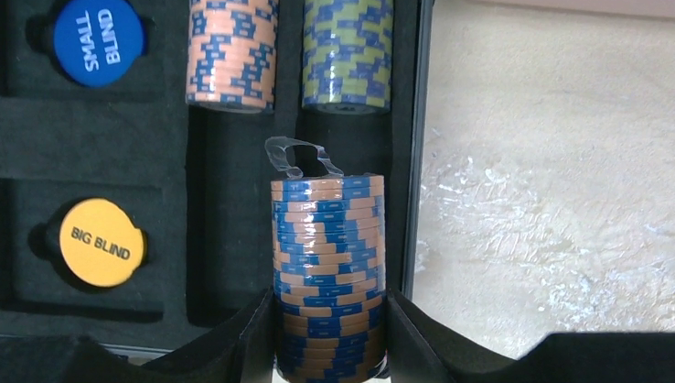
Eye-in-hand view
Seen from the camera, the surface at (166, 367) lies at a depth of 40 mm.
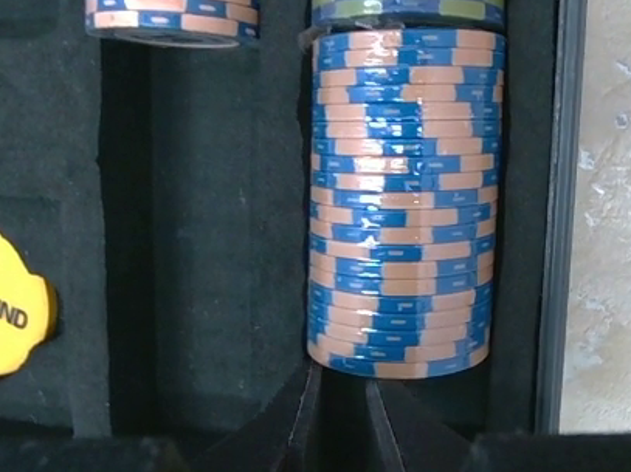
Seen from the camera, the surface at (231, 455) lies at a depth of 88 mm.
